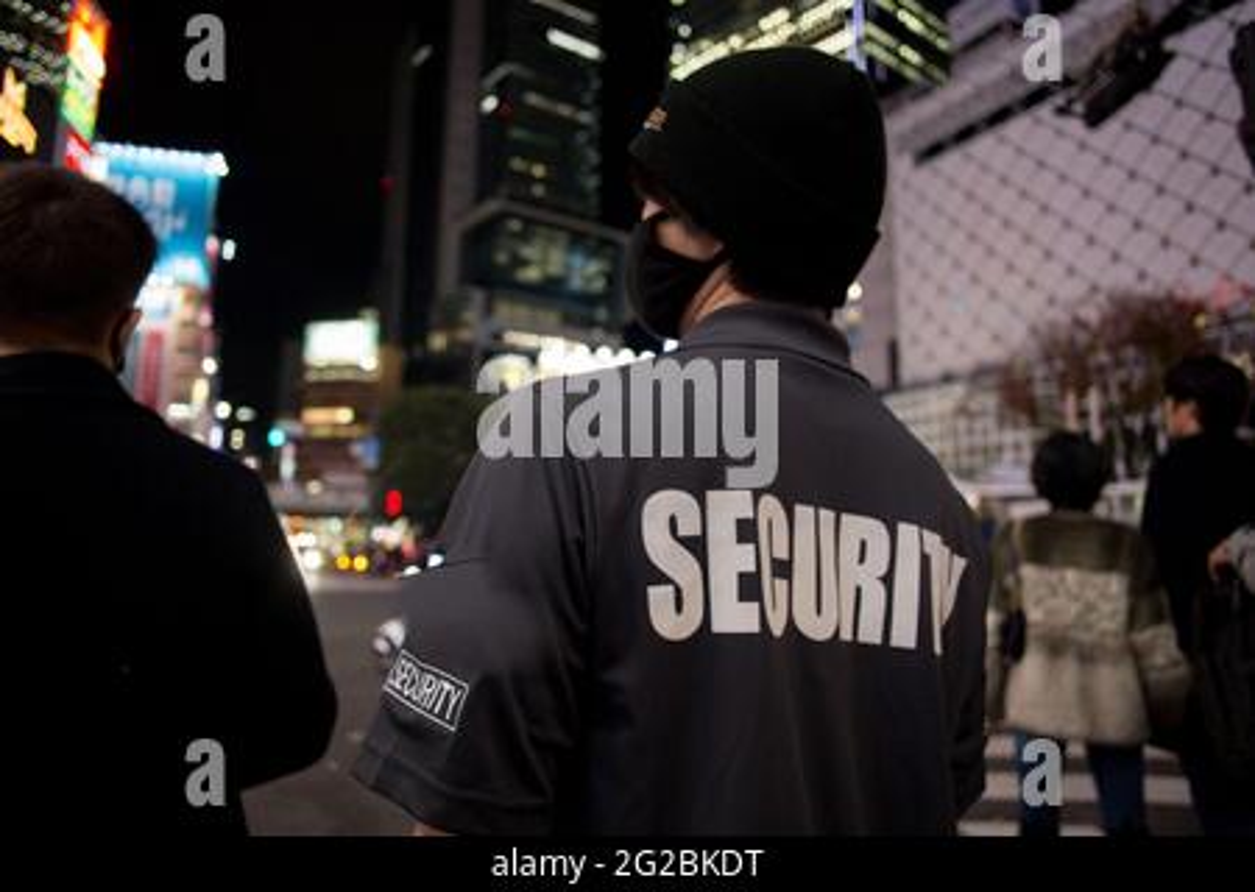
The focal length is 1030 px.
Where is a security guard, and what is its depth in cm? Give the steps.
Location: (709, 531)
Edge pixels: (631, 832), (826, 57)
Size in the image = sqrt((826 - 631)^2 + (832 - 57)^2) = 799 px
True size ≈ 76.8 cm
Depth = focal length * true size / size in the image = 1030 * 76.8 / 799 = 99.0 cm
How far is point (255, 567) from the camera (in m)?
1.18
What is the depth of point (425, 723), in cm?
92.3
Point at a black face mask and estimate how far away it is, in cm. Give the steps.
Location: (665, 280)
Edge pixels: (656, 216), (670, 338)
Size in the image = sqrt((670 - 656)^2 + (338 - 216)^2) = 123 px
True size ≈ 13.4 cm
Depth = focal length * true size / size in the image = 1030 * 13.4 / 123 = 112.2 cm
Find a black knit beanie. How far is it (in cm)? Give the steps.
Location: (776, 165)
Edge pixels: (693, 76), (865, 263)
Size in the image = sqrt((865 - 693)^2 + (263 - 76)^2) = 254 px
True size ≈ 26.4 cm
Depth = focal length * true size / size in the image = 1030 * 26.4 / 254 = 107.1 cm
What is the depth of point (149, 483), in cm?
114.8
